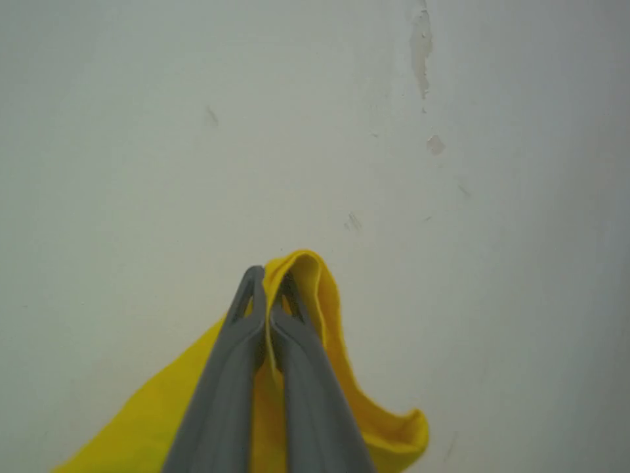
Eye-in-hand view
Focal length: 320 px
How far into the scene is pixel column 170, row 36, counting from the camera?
about 202 mm
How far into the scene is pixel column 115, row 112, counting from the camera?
about 187 mm
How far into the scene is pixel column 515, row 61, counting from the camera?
about 297 mm
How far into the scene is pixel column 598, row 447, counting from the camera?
about 328 mm
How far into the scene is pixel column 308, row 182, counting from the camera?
about 231 mm
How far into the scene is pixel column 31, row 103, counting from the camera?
about 170 mm
